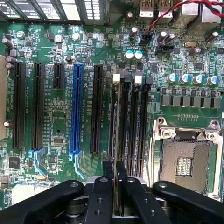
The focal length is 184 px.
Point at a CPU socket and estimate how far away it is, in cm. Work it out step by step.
Position in the image: (186, 161)
Edges: (149, 147), (221, 160)
Span in the image = √((221 - 149)² + (160 - 147)²) = 73 px
Physical span ≈ 7.9 cm
Depth = focal length × physical span / span in the image = 184 × 7.9 / 73 = 19.9 cm
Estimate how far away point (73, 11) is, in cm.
16.8
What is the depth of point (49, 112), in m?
0.196
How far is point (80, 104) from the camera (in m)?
0.190
